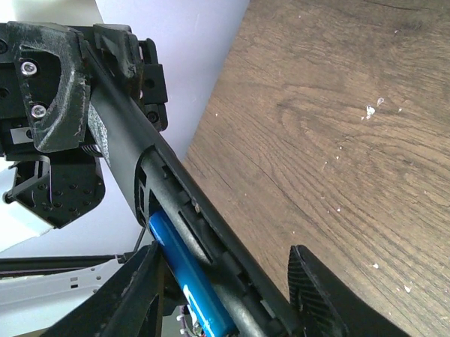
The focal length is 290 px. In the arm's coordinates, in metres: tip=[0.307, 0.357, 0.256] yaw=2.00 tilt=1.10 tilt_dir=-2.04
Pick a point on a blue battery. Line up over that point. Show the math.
Blue battery: at (217, 323)
Where the gripper would land: (238, 262)
Error right in the picture: about 0.017 m, ignoring height (the point only appears left of the landing spot because of the viewpoint)
Error up in the picture: about -0.013 m
Picture right, in the arm's axes = (cos(yaw), sin(yaw)) = (cos(2.00), sin(2.00)) = (-0.416, 0.909)
Picture up, in the arm's axes = (-sin(yaw), cos(yaw)) = (-0.909, -0.416)
Move = error right * picture right + error up * picture up = 0.017 * (-0.416, 0.909) + (-0.013) * (-0.909, -0.416) = (0.005, 0.021) m
Goal = tip + move = (0.307, 0.357) + (0.005, 0.021) = (0.312, 0.378) m
Length of the move = sqrt(0.005^2 + 0.021^2) = 0.022 m
Lined up before the move (within 0.02 m)? 0.022 >= 0.02, so no
